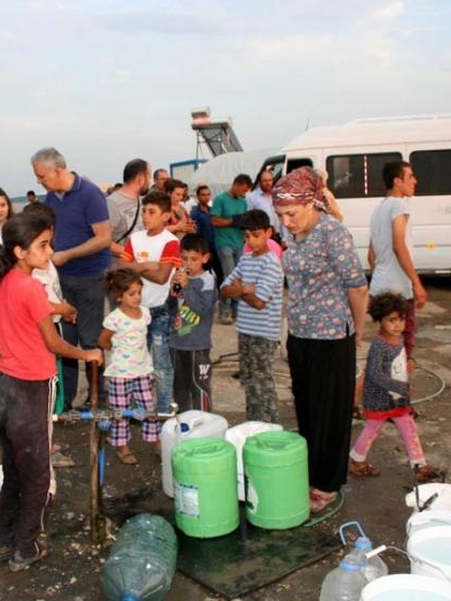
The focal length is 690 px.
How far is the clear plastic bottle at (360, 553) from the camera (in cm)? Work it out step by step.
Endpoints: (342, 523), (377, 578)
True span ≈ 27.7 cm
Span in pixels = √((377 - 342)² + (578 - 523)²) = 65 px
Distance = focal length · true span / span in pixels = 690 · 27.7 / 65 = 294.0 cm
